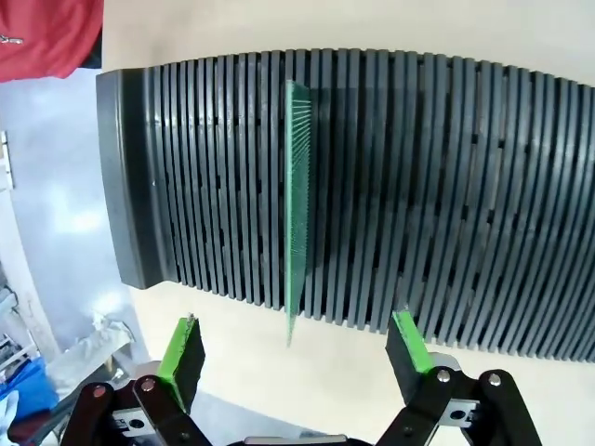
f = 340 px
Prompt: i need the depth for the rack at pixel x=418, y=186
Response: 18.0 centimeters.

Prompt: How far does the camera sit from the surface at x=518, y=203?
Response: 16.3 centimeters.

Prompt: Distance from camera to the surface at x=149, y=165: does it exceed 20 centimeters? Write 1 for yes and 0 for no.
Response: 1

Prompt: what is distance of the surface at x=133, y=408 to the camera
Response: 8.3 centimeters.

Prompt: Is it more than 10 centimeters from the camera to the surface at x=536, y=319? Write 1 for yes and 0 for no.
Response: 1

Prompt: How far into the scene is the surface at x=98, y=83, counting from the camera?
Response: 20.6 centimeters.

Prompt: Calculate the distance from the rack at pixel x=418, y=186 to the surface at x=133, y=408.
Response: 17.1 centimeters.

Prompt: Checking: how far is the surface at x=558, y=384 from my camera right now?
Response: 18.8 centimeters.

